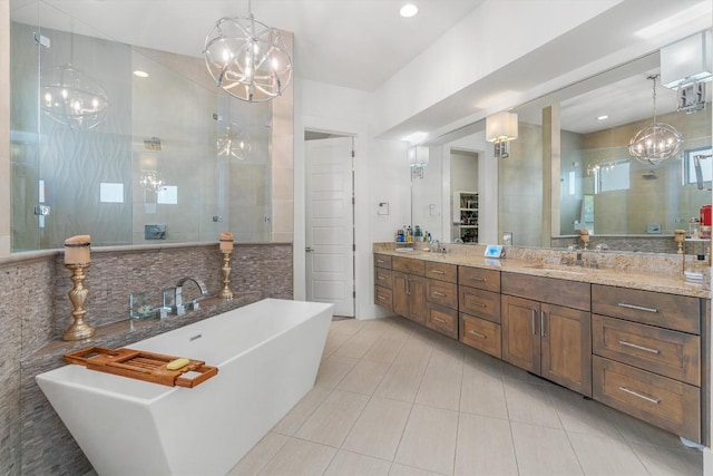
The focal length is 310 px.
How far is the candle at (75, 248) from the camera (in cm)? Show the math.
Opposite edges: (77, 235), (77, 265)
Physical span ≈ 15.9 cm
Span in the image = 265 - 235 = 30 px
Depth = focal length · physical span / span in the image = 310 · 15.9 / 30 = 164.3 cm
